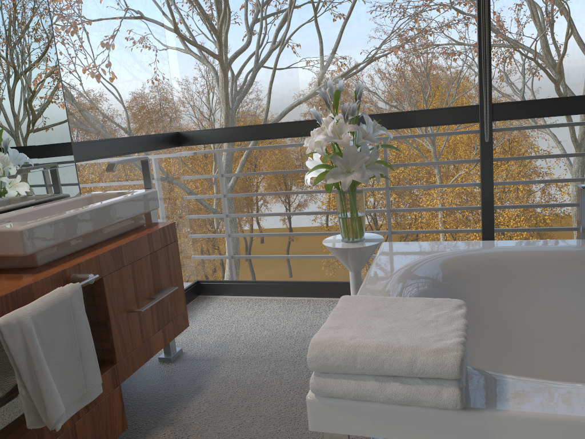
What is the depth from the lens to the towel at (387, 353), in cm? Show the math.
Edges: (307, 352), (466, 352)
Physical span parallel to the image plane ≈ 36.3 cm
Span in pixels = 466 − 307 = 159 px
Focal length ≈ 510 px
Distance = focal length × physical span / span in pixels = 510 × 36.3 / 159 = 116.4 cm
